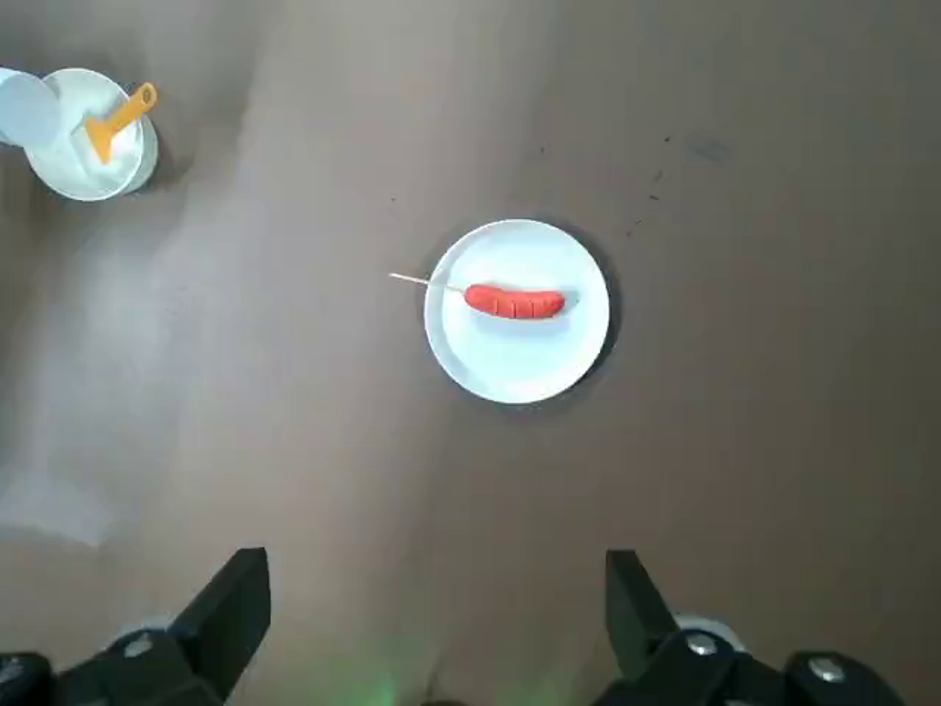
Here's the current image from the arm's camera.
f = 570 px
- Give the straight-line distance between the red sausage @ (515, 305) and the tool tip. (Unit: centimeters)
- about 41.6cm
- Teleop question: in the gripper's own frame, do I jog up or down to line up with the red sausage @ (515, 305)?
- up
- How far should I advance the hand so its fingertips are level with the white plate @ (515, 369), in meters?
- about 0.439m
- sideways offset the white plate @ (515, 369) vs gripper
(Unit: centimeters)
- right: 5.1cm
